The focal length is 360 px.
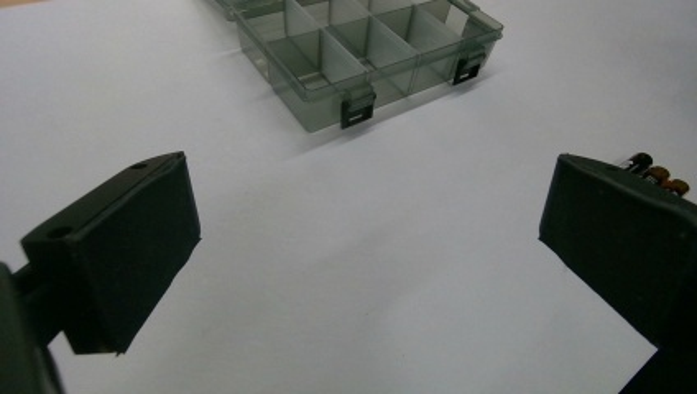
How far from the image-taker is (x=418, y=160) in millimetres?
257

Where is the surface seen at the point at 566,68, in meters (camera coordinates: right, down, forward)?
(0.216, -0.126, 0.347)

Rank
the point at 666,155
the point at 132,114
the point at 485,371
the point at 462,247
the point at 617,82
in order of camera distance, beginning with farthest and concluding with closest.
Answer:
the point at 617,82
the point at 666,155
the point at 132,114
the point at 462,247
the point at 485,371

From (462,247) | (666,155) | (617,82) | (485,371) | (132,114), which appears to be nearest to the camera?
(485,371)

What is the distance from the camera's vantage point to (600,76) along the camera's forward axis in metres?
0.344

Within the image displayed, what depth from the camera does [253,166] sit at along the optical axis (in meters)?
0.240

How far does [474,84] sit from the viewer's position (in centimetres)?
31.7

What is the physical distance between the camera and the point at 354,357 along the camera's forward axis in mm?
176

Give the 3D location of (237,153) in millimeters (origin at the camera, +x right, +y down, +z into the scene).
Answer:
(-75, -30, 246)

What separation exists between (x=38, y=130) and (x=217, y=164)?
0.124 m

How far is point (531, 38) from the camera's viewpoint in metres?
0.373

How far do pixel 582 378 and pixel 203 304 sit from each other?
19.9 cm

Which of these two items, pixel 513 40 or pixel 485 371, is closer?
pixel 485 371

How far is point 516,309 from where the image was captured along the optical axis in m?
0.199

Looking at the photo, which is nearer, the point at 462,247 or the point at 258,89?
the point at 462,247

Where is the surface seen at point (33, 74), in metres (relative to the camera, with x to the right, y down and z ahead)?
(-0.239, -0.093, 0.269)

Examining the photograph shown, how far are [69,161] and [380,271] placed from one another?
209mm

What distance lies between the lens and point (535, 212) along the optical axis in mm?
239

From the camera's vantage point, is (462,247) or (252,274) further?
(462,247)

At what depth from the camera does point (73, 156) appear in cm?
22.9

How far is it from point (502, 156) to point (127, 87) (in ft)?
0.956

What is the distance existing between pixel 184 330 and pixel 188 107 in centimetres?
16.7

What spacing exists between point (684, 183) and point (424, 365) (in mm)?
242
